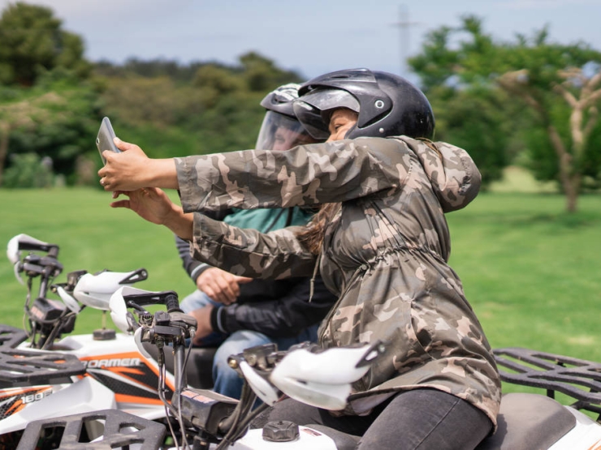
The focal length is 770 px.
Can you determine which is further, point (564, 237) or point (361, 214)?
point (564, 237)

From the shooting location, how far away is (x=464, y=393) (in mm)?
2300

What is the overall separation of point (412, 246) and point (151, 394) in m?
1.67

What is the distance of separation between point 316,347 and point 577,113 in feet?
74.0

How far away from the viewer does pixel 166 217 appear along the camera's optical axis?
9.31 feet

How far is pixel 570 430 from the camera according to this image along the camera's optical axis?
273cm

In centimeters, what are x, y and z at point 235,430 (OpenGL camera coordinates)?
(-18, -57, -214)

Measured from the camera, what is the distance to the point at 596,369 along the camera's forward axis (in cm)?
335

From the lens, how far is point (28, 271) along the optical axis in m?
4.11

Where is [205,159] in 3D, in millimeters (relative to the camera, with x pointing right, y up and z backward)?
(-282, 196, -2303)

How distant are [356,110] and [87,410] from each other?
162 cm

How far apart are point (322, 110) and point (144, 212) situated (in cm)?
75

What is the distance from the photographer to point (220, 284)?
12.2 ft

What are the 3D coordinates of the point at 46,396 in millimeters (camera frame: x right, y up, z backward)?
(-1016, -689, -3096)

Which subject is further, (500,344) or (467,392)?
(500,344)

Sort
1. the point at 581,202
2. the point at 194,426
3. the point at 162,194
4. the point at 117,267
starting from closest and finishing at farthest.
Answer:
the point at 194,426, the point at 162,194, the point at 117,267, the point at 581,202

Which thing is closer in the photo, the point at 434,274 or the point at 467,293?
the point at 434,274

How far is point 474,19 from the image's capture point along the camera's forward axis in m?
22.9

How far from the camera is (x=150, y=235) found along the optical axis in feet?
63.7

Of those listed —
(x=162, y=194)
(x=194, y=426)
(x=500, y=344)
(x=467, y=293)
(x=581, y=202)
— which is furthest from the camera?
(x=581, y=202)

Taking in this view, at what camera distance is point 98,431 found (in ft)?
10.5

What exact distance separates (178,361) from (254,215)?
5.05 ft

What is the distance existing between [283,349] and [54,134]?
50046 mm
